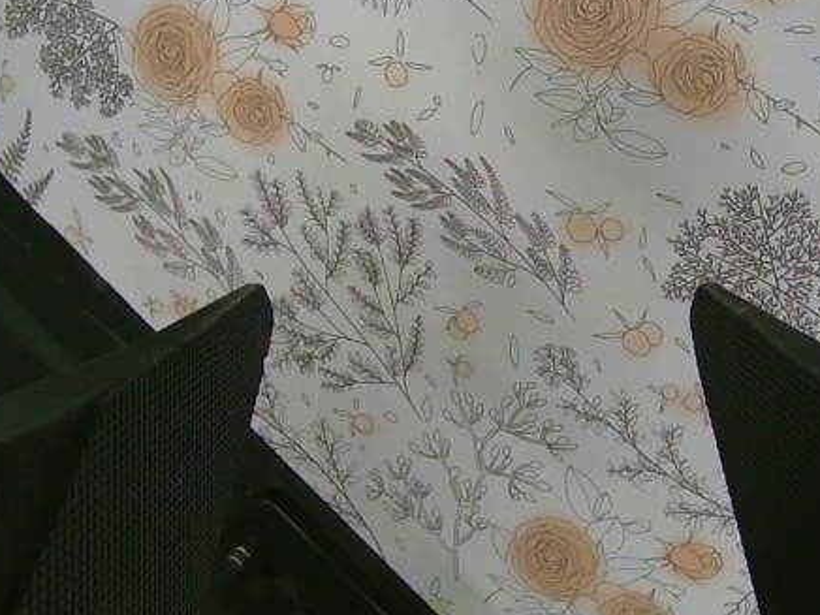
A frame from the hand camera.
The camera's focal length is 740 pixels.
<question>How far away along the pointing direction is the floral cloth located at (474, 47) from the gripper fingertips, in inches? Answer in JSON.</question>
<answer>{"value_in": 5.3}</answer>
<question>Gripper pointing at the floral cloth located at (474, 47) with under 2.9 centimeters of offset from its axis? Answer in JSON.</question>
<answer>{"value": false}</answer>
